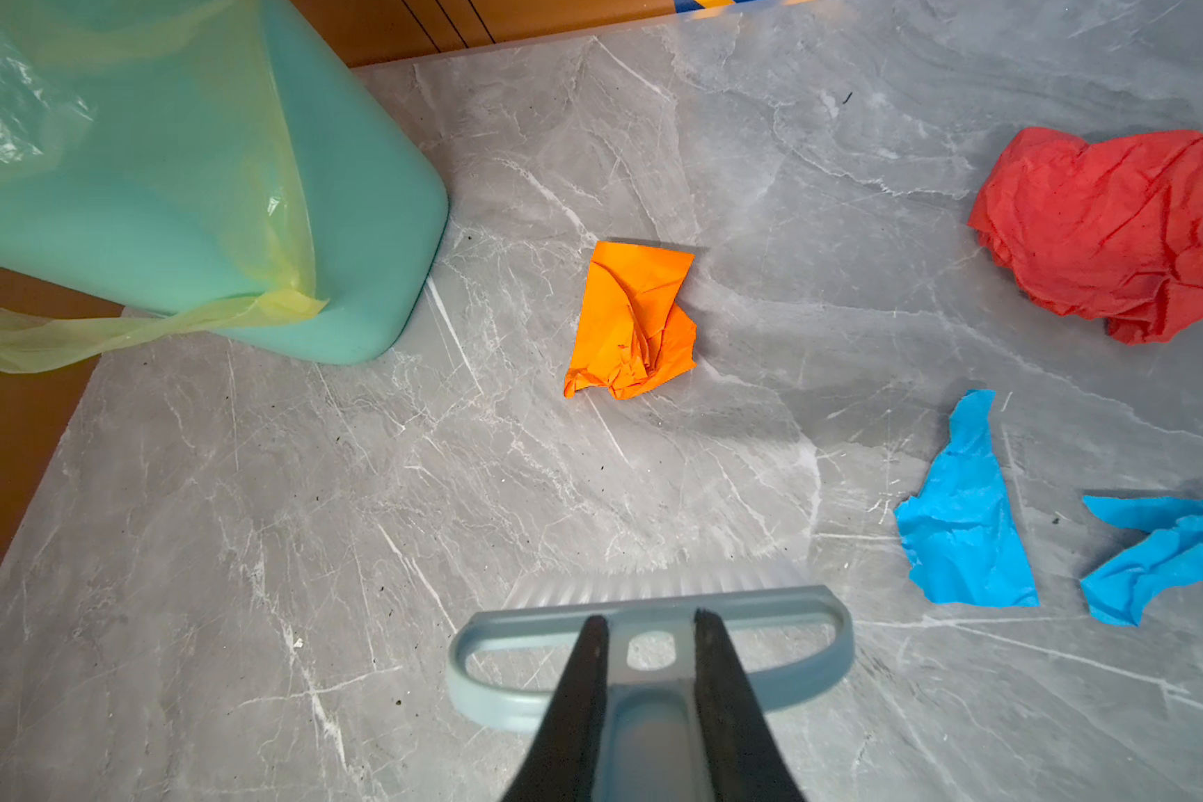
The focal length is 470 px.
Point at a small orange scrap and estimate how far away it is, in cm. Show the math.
Position in the image: (633, 334)
Edge pixels: (626, 399), (645, 246)
Apparent size = sqrt((645 - 626)^2 + (399 - 246)^2) = 154 px
True size ≈ 10.2 cm
Depth = focal length * true size / apparent size = 470 * 10.2 / 154 = 31.1 cm
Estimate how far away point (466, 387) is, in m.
0.35
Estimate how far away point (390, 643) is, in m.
0.31
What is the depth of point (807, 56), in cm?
35.3
